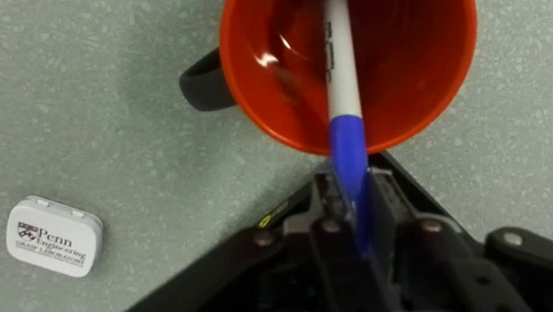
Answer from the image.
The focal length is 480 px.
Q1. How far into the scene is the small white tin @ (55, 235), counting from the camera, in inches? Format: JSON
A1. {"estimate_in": 12.3}

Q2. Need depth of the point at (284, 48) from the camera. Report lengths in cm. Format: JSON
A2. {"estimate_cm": 24.5}

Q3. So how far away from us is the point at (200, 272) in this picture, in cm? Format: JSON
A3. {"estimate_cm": 10.8}

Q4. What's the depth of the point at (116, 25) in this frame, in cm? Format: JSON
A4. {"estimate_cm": 25.5}

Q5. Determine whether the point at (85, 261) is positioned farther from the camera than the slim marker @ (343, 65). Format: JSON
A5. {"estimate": true}

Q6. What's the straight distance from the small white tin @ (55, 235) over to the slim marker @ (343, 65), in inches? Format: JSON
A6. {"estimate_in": 9.0}

